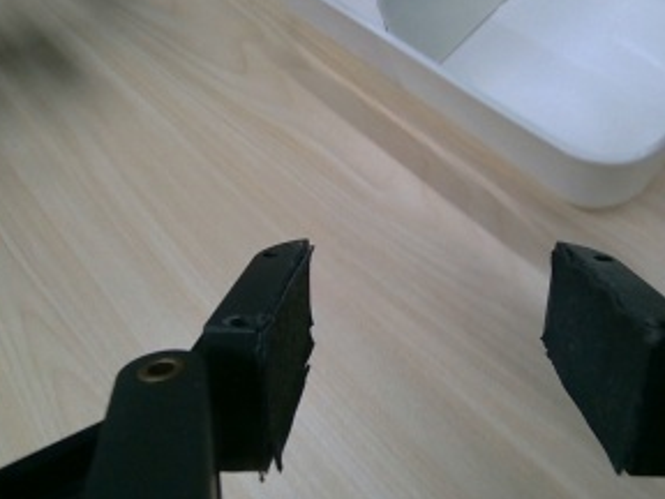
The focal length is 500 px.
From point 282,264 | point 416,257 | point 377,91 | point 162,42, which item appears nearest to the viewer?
point 282,264

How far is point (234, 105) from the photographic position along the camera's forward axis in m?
0.269

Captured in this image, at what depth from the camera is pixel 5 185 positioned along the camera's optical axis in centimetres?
30.6

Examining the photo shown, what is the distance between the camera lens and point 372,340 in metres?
0.197

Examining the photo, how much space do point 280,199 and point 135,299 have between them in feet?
0.272

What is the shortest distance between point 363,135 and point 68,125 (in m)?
0.187

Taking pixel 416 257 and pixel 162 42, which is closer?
pixel 416 257

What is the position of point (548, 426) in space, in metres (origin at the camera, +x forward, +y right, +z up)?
(0.165, 0.074, -0.060)

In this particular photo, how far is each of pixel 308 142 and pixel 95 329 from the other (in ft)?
0.436

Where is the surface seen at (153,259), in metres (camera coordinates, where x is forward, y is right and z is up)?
(0.250, -0.085, -0.005)

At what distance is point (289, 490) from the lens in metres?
0.188

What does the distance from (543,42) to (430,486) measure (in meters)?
0.191

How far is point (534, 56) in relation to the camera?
21.6cm

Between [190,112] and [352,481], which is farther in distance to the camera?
[190,112]

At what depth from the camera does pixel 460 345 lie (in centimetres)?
18.5

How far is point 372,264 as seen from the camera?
209mm

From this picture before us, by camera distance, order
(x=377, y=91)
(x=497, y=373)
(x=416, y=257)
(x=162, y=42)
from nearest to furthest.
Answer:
(x=497, y=373) → (x=416, y=257) → (x=377, y=91) → (x=162, y=42)

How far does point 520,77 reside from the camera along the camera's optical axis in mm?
215

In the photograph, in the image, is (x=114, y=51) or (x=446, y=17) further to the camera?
(x=114, y=51)

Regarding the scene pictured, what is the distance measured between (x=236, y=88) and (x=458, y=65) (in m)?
0.118

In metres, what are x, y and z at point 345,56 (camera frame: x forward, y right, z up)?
(0.255, 0.007, 0.099)

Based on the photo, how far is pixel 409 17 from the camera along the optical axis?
0.651 feet

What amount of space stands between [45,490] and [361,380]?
13.9cm
